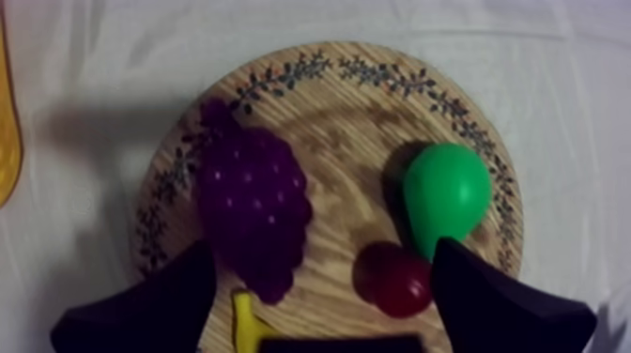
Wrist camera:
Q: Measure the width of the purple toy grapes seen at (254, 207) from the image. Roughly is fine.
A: about 7 cm
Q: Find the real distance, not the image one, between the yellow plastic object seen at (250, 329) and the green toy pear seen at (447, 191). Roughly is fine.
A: about 16 cm
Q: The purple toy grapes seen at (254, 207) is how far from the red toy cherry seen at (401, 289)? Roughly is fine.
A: about 12 cm
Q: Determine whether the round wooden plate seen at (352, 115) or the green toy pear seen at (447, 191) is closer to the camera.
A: the green toy pear
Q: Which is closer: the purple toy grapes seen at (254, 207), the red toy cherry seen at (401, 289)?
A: the purple toy grapes
